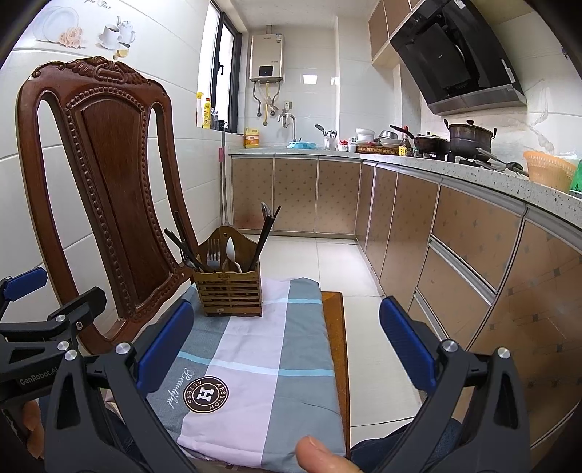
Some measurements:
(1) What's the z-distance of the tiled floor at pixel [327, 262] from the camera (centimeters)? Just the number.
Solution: 169.4
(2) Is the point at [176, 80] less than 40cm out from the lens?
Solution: No.
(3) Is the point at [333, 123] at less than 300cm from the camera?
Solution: Yes.
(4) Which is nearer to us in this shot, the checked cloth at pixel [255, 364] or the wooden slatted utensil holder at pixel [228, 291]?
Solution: checked cloth
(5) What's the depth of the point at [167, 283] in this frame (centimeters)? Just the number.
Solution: 45.8
